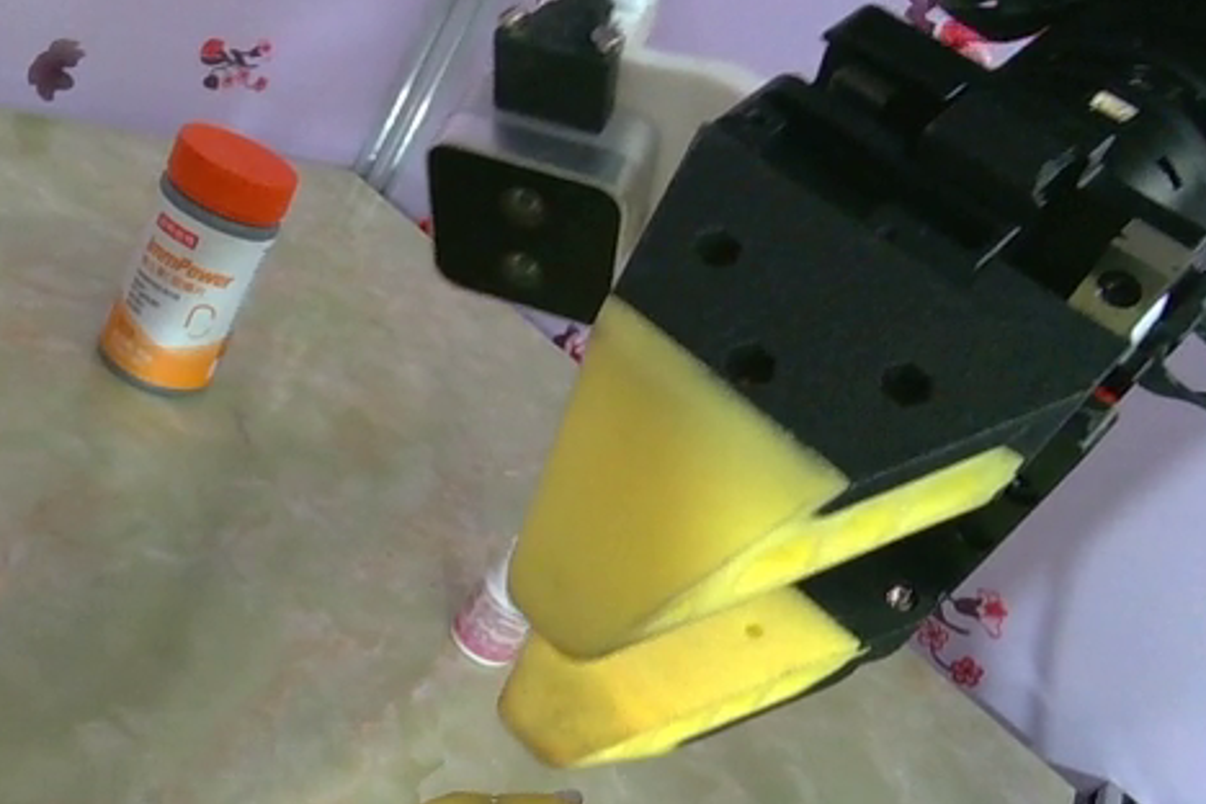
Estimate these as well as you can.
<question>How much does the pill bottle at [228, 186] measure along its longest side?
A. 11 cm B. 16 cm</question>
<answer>A.</answer>
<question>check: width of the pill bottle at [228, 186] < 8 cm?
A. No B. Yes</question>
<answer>B.</answer>
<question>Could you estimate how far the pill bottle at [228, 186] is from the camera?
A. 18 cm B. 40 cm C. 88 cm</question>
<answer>B.</answer>
